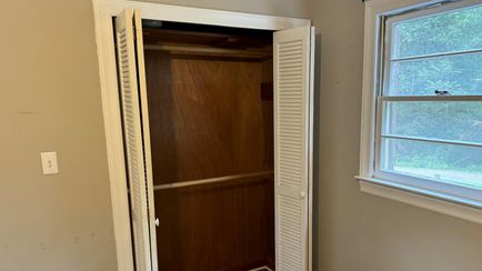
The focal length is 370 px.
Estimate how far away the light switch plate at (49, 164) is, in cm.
184.1
